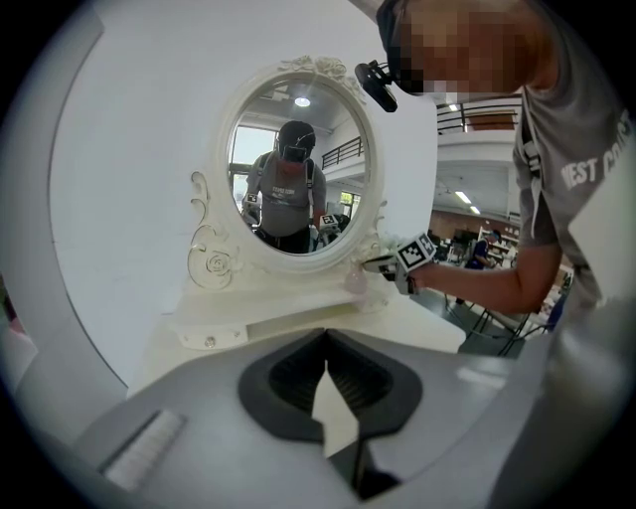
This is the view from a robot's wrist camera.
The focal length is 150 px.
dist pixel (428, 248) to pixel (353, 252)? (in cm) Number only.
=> 27.4
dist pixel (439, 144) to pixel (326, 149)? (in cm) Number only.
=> 340.1
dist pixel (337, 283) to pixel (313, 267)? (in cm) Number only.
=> 11.2
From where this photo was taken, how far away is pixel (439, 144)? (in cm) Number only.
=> 210.0
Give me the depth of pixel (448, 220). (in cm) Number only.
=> 460.9
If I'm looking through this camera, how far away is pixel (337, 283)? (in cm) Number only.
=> 53.2
